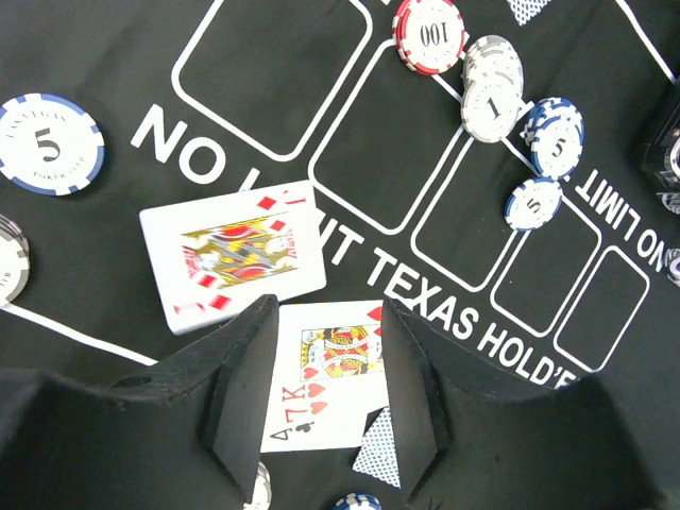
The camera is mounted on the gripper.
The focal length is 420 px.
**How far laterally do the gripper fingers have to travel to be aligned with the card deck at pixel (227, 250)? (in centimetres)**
left 5.5 centimetres

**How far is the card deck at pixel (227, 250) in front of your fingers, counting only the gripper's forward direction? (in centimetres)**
6.1 centimetres

